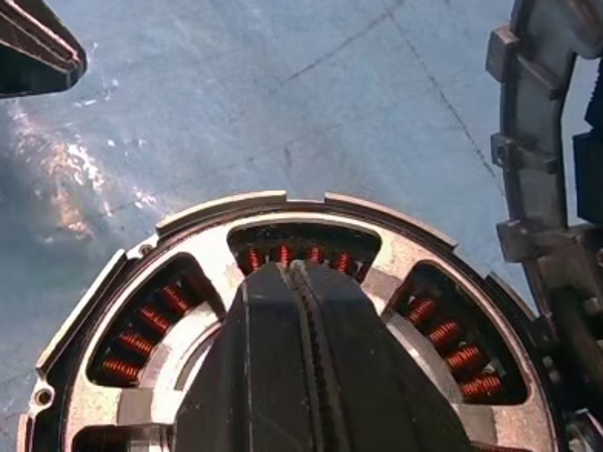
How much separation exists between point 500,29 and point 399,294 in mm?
48

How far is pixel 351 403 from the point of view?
0.067m

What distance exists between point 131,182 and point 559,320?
0.109m

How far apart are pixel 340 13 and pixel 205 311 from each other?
13.8 cm

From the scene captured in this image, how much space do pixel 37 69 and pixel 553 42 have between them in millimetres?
95

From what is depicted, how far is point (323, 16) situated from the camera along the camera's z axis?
0.207 meters

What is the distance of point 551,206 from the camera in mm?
107

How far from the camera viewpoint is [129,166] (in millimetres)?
165

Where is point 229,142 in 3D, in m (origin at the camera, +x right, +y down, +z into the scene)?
(-0.021, -0.024, 0.173)

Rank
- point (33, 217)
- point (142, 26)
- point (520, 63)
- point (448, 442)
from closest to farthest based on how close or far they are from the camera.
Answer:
1. point (448, 442)
2. point (520, 63)
3. point (33, 217)
4. point (142, 26)

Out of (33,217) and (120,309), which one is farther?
(33,217)

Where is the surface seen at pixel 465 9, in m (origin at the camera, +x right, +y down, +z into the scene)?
(0.055, -0.074, 0.214)

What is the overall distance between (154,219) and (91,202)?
0.060ft

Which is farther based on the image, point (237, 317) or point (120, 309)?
point (120, 309)

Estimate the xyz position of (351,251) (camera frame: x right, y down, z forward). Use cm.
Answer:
(0.9, 0.5, 11.9)

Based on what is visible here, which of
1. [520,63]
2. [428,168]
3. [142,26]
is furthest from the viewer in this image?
[142,26]

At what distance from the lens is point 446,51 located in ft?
0.662

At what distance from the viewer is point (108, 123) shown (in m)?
0.173

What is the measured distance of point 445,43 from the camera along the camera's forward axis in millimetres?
204

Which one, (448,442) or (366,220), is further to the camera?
(366,220)

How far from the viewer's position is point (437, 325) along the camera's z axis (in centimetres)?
11.4

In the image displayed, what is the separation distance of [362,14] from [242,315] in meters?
0.156

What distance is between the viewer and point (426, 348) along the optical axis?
0.112 m
